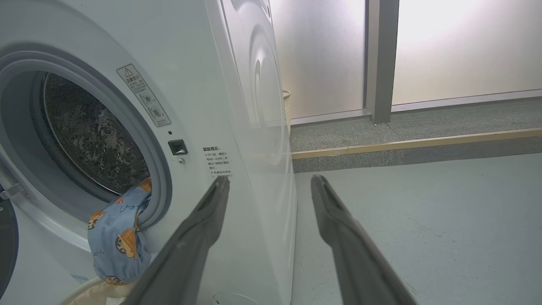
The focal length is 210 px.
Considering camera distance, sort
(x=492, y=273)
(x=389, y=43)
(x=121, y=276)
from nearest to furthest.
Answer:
(x=121, y=276) → (x=492, y=273) → (x=389, y=43)

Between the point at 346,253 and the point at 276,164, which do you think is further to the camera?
the point at 276,164

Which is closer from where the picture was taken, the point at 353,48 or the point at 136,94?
the point at 136,94

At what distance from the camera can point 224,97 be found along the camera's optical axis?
0.235 metres

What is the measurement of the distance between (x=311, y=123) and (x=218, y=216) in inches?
45.30

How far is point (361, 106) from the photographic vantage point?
3.946 ft

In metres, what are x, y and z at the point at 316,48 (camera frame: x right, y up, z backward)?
(0.247, 0.540, -1.085)

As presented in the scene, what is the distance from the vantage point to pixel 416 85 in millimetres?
1101

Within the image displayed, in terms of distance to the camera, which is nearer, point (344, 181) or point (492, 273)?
point (492, 273)

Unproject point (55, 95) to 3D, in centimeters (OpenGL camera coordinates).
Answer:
(-44.2, 11.7, -41.4)

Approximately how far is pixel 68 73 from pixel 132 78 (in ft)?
0.307

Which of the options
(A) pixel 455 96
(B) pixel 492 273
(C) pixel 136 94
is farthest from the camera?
(A) pixel 455 96

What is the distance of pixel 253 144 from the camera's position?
1.012ft

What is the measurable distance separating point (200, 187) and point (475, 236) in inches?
31.43

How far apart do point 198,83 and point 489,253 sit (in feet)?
2.729

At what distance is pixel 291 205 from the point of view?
0.677 meters

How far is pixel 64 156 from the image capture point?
44.4 cm

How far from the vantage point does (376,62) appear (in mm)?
982

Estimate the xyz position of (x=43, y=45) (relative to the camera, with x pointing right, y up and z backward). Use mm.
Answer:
(-290, 137, -252)

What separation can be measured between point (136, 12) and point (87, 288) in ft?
1.873

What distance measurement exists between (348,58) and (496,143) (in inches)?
30.06

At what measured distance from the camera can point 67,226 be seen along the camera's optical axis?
44.7cm

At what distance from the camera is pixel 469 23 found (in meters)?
0.935
